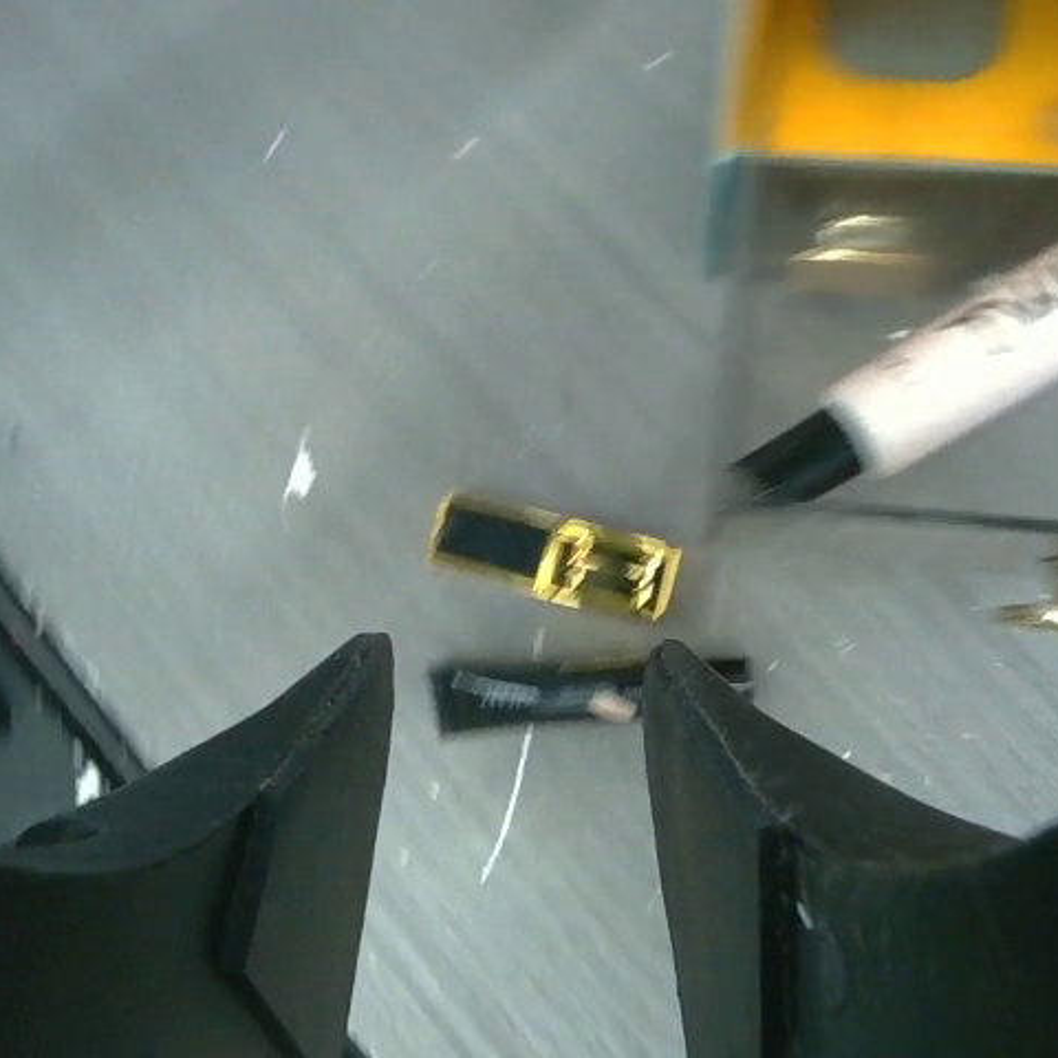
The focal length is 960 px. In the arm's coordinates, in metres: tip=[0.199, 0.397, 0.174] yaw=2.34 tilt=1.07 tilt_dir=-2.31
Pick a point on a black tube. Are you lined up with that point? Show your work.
Black tube: at (536, 697)
Where the gripper would land if lowered straight down: (576, 691)
Gap right in the image ≈ -0.012 m
Gap up in the image ≈ -0.002 m
Image right, in the arm's axes = (cos(yaw), sin(yaw)) = (cos(2.34), sin(2.34)) = (-0.696, 0.718)
Image up, in the arm's axes = (-sin(yaw), cos(yaw)) = (-0.718, -0.696)
Move = gap right * image right + gap up * image up = -0.012 * (-0.696, 0.718) + (-0.002) * (-0.718, -0.696) = (0.010, -0.007) m
Target = tip + move = (0.199, 0.397) + (0.010, -0.007) = (0.209, 0.390) m
Distance to move = sqrt(0.010^2 + (-0.007)^2) = 0.012 m
Lined up (within 0.02 m)? 0.012 < 0.02, so yes
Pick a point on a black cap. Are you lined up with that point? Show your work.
Black cap: at (805, 457)
Where the gripper would land if lowered straight down: (576, 691)
Gap right in the image ≈ 0.058 m
Gap up in the image ≈ 0.047 m
Image right, in the arm's axes = (cos(yaw), sin(yaw)) = (cos(2.34), sin(2.34)) = (-0.696, 0.718)
Image up, in the arm's axes = (-sin(yaw), cos(yaw)) = (-0.718, -0.696)
Move = gap right * image right + gap up * image up = 0.058 * (-0.696, 0.718) + 0.047 * (-0.718, -0.696) = (-0.074, 0.009) m
Target = tip + move = (0.199, 0.397) + (-0.074, 0.009) = (0.125, 0.406) m
Distance to move = sqrt((-0.074)^2 + 0.009^2) = 0.075 m
Lined up (within 0.02 m)? 0.075 >= 0.02, so no
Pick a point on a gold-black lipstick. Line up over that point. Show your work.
Gold-black lipstick: at (554, 556)
Where the gripper would land if lowered straight down: (576, 691)
Gap right in the image ≈ -0.005 m
Gap up in the image ≈ 0.040 m
Image right, in the arm's axes = (cos(yaw), sin(yaw)) = (cos(2.34), sin(2.34)) = (-0.696, 0.718)
Image up, in the arm's axes = (-sin(yaw), cos(yaw)) = (-0.718, -0.696)
Move = gap right * image right + gap up * image up = -0.005 * (-0.696, 0.718) + 0.040 * (-0.718, -0.696) = (-0.025, -0.031) m
Target = tip + move = (0.199, 0.397) + (-0.025, -0.031) = (0.174, 0.366) m
Distance to move = sqrt((-0.025)^2 + (-0.031)^2) = 0.040 m
Lined up before moving (within 0.02 m)? 0.040 >= 0.02, so no
